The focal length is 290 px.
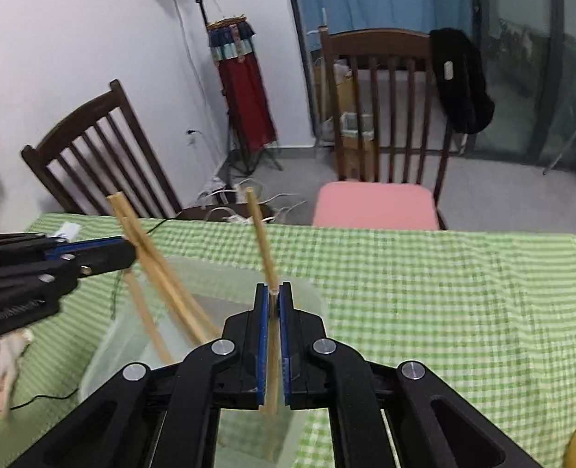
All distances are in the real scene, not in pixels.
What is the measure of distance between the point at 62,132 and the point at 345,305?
2.625 feet

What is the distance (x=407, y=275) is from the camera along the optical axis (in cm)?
35.8

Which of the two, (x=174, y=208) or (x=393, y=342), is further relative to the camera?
(x=174, y=208)

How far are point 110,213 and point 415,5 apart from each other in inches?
111.20

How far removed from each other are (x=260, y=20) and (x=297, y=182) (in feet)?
3.24

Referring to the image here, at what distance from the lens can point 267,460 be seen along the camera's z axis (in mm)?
227

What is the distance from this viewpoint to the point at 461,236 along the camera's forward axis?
0.38 meters

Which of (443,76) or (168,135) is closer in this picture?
(443,76)

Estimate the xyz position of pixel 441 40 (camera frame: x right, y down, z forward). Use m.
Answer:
(0.409, -0.492, 0.533)

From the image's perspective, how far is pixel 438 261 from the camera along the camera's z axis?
361 mm

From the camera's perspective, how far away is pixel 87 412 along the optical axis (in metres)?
0.05

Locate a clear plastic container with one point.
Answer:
(123,319)

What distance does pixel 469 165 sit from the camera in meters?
1.58

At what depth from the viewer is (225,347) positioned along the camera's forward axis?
0.08m

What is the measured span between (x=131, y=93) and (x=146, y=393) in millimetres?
1287

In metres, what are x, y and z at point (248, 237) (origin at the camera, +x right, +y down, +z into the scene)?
(-0.062, 0.006, 0.453)

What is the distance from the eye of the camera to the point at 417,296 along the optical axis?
33.4 cm

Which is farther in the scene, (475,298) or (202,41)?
(202,41)
